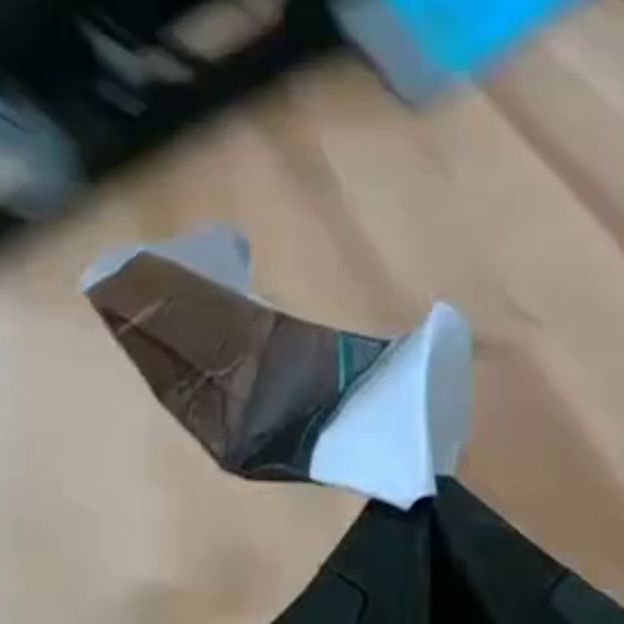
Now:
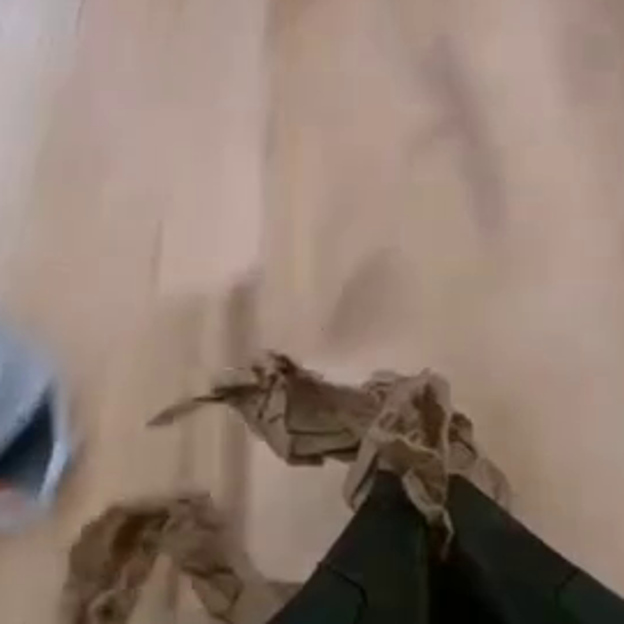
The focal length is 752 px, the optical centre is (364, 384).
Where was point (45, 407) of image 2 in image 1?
out of view
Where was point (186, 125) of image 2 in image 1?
[106, 469]
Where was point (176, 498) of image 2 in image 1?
out of view
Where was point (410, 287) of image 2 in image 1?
[270, 566]
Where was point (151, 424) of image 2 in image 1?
out of view
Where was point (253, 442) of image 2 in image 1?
out of view
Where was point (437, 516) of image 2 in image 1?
on the gripper
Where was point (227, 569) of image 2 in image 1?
out of view
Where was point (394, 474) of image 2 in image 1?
on the gripper
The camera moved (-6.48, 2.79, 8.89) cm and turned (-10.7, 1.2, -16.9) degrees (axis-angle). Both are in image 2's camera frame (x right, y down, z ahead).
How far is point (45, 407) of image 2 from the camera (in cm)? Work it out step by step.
Same point in image 1: out of view, so can't triangulate
Depth by eye ≈ 20.0 cm
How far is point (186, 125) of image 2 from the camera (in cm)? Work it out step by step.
Same point in image 1: (106, 469)
Lens distortion: small
With the camera's turn undone = (106, 469) rotated by (10.7, -1.2, 16.9) degrees = (94, 248)
Shift in y = 248 − 125 = 123 px
Pixels from centre = 248 − 384 = -136 px
Depth = (focal length × move down − pixels from centre × move ahead) ÷ shift = (752 × 2.79 − (-136) × 8.89) ÷ 123 = (2098.08 − (-1209.04)) ÷ 123 = 3307.12 ÷ 123 = 26.9 cm
